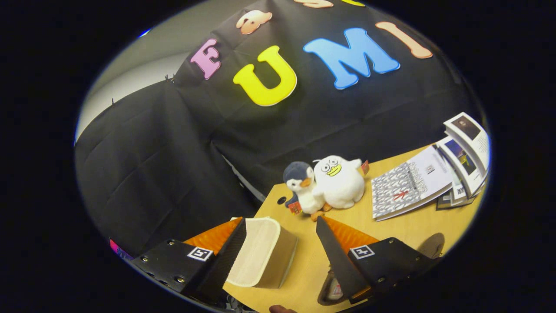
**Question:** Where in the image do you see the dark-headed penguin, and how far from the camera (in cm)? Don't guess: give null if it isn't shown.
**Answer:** 302,187, 39.1 centimeters

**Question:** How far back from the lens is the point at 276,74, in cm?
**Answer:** 51.9

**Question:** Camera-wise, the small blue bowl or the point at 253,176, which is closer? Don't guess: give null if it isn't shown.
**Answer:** null

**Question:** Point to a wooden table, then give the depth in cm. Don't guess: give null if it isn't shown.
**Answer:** 312,256, 28.0 centimeters

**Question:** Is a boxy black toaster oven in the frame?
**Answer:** No.

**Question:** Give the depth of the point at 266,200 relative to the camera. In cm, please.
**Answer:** 68.2

